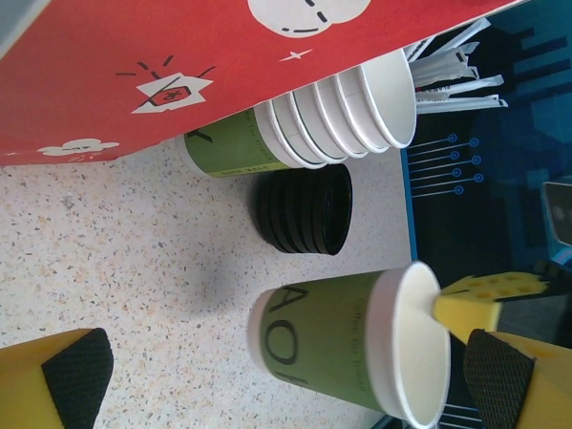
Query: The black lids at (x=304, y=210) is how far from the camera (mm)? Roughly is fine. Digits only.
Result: 332
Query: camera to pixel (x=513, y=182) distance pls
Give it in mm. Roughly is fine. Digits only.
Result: 705
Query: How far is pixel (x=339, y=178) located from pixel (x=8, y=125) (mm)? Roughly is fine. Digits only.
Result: 270
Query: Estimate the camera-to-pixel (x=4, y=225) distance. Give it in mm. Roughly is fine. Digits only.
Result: 202
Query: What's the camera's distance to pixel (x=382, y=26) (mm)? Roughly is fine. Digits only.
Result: 123
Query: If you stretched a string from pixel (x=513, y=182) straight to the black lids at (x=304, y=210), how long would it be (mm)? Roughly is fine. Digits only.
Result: 562
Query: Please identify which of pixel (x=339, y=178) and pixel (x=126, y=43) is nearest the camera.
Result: pixel (x=126, y=43)
